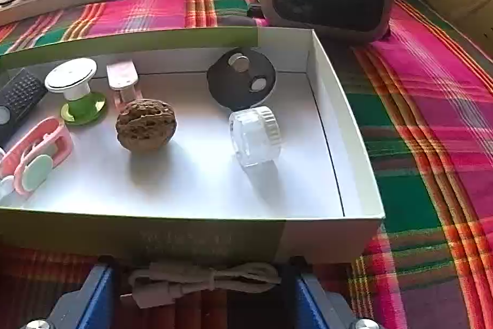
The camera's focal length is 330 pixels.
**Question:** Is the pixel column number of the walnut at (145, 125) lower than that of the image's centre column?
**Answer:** Yes

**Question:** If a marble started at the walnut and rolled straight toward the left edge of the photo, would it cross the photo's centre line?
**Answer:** No

